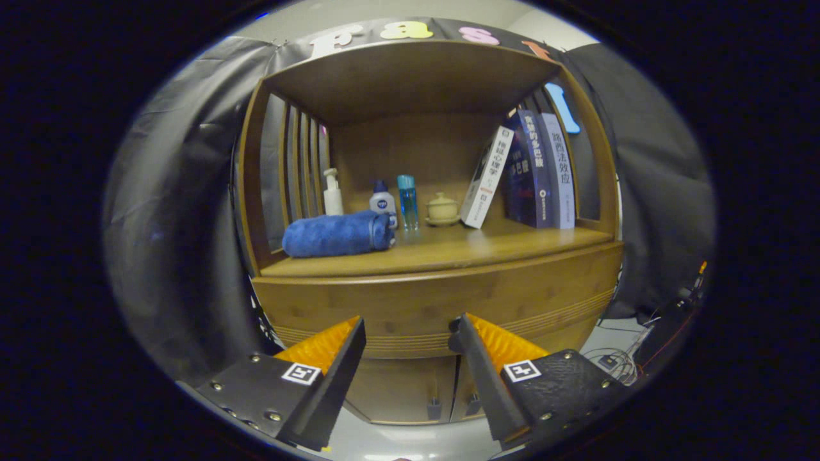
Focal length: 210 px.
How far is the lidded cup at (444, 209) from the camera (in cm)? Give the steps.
Real size: about 7.3 cm
Endpoints: (426, 209), (459, 209)
Apparent size = 459 - 426 = 33 px
Distance from the camera = focal length * real size / apparent size = 210 * 7.3 / 33 = 46.5 cm
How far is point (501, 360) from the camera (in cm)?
8.0
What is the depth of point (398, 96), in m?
0.390
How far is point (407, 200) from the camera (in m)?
0.478
